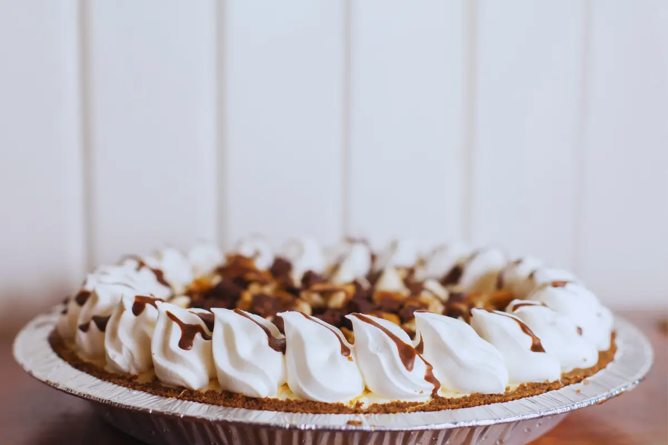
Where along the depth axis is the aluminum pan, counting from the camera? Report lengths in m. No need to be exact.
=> 0.35
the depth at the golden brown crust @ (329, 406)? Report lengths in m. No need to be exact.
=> 0.36
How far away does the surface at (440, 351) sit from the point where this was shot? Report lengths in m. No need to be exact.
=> 0.37
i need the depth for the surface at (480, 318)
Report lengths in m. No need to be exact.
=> 0.39
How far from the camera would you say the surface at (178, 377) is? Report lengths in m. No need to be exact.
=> 0.37
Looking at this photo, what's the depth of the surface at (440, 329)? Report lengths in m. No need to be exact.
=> 0.38
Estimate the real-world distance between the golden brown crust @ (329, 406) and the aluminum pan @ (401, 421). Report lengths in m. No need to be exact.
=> 0.03
